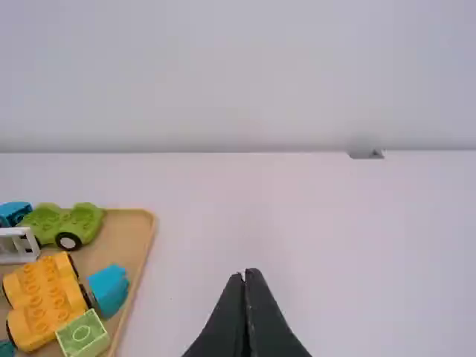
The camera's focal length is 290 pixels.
Which sideways error, left or right from the camera's view, does the pale green block at (82, 334) have when the gripper is the reference?
Answer:
left
To put the tan tray at (113, 232) dead centre, is aiming the camera a bit more to the left the correct fix?
Answer:
yes
Starting from the centre of the picture, which direction leads toward the tan tray at (113, 232), left or right?
Answer:
left
